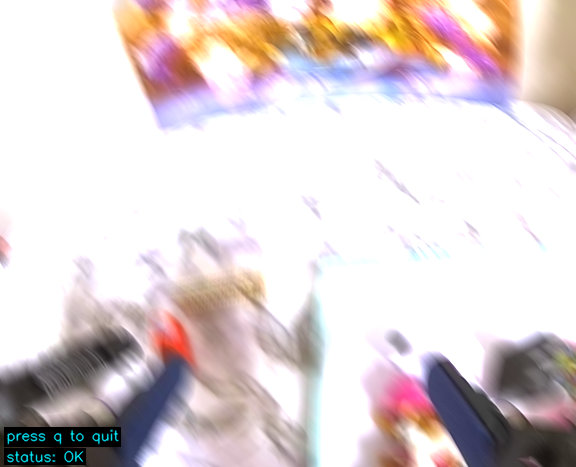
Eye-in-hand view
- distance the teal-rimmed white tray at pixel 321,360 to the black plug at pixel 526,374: 12.9 cm
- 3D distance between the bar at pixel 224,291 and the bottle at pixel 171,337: 5.9 cm
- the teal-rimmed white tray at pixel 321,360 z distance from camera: 16.0 cm
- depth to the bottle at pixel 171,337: 20.3 cm
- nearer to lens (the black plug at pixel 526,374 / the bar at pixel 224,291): The black plug
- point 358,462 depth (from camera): 13.3 cm
